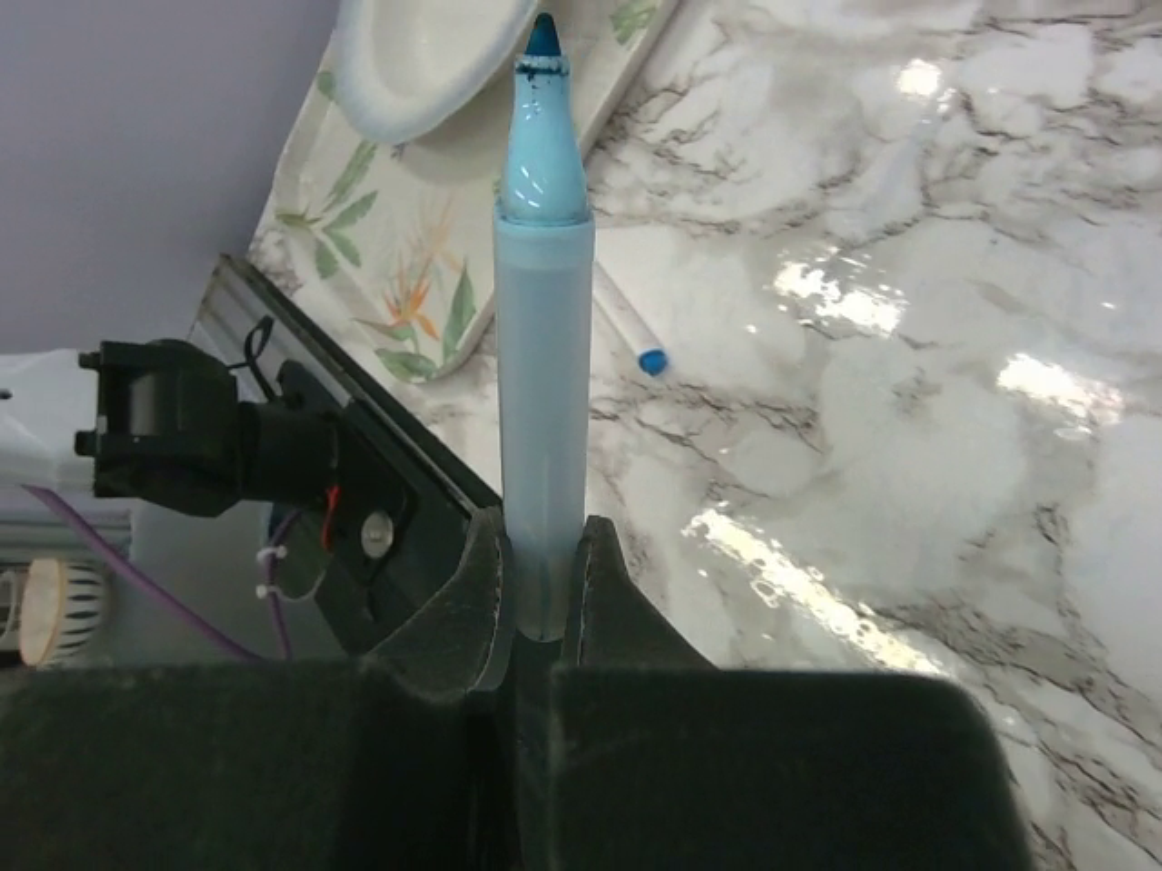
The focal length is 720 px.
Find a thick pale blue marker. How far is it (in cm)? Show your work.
Position in the image: (541, 227)
Endpoints: (498, 327), (590, 327)
Size in pixels = 590 - 498 = 92 px
Physical size ~ 1.3 cm
Depth = focal length * physical size / size in pixels = 720 * 1.3 / 92 = 10.2 cm
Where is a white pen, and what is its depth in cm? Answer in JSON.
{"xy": [650, 358], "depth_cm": 32.1}
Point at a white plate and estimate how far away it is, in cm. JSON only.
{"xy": [373, 234], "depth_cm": 48.9}
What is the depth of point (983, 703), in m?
0.229
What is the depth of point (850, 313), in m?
0.275
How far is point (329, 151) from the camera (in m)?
0.546
